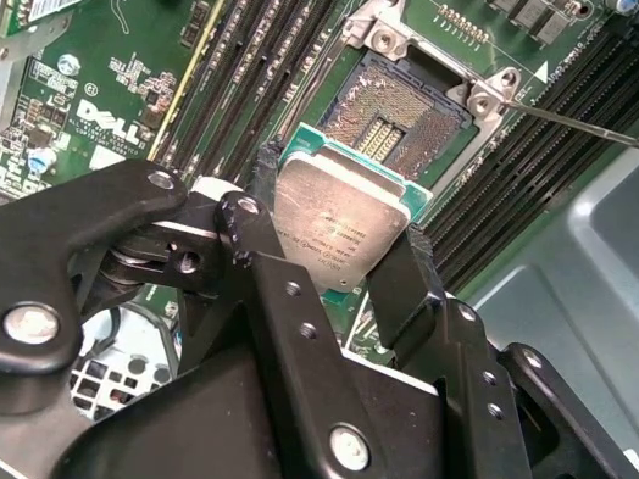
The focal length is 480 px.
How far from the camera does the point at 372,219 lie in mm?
145

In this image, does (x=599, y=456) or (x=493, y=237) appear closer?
(x=599, y=456)

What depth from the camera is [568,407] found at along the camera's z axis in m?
0.104

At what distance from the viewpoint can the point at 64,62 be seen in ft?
0.590

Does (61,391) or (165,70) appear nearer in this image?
(61,391)

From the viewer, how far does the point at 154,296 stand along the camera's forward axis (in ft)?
0.821

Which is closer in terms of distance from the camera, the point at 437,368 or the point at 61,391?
the point at 61,391

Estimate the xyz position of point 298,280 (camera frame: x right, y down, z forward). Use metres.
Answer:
(-0.004, 0.008, 0.093)

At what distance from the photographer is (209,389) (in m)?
0.070

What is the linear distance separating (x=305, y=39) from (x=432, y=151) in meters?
0.069

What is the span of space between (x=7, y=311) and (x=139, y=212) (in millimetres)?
37

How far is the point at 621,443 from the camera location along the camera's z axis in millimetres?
158

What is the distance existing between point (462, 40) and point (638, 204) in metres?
0.097

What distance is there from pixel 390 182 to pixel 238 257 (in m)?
0.064

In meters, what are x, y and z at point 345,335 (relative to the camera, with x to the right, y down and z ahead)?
(0.014, 0.053, 0.266)

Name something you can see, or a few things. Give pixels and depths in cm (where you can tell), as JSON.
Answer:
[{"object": "thin locking lever", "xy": [594, 129]}, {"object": "cpu", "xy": [340, 233], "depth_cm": 14.8}]

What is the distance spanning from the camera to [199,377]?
72mm

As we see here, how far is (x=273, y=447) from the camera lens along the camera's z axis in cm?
6.7
